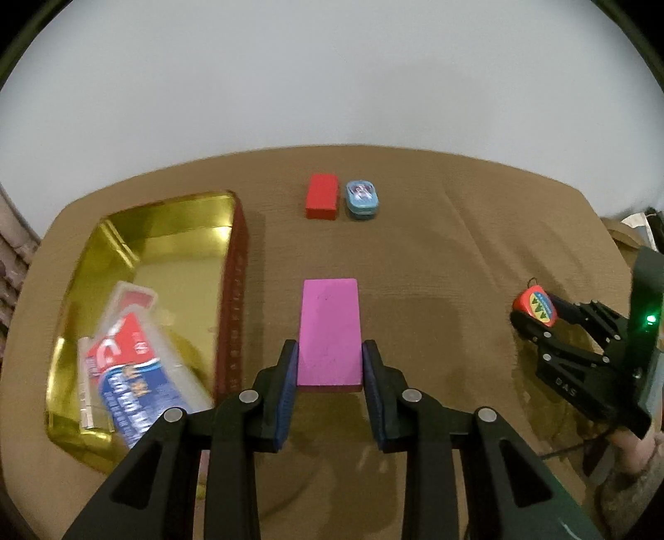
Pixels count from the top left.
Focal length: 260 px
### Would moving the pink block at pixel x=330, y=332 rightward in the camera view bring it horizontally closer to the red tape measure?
Yes.

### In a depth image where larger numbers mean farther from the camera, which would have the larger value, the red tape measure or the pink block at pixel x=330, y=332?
The red tape measure.

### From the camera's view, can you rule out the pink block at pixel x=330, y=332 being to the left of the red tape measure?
No.

